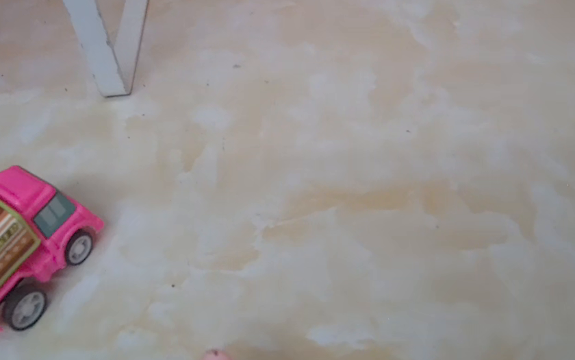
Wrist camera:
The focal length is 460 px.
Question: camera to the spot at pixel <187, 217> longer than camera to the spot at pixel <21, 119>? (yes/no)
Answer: no

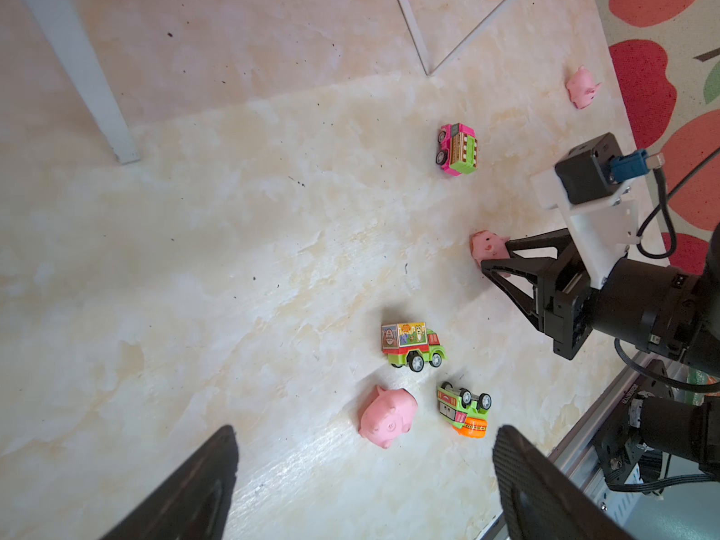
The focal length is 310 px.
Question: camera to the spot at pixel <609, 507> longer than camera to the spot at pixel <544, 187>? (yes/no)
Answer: yes

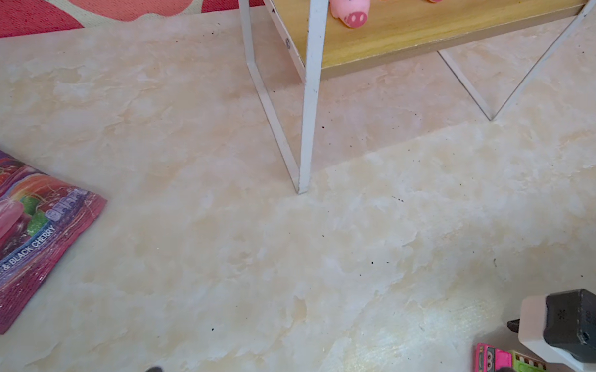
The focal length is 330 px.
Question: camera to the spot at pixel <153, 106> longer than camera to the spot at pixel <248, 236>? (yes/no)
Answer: yes

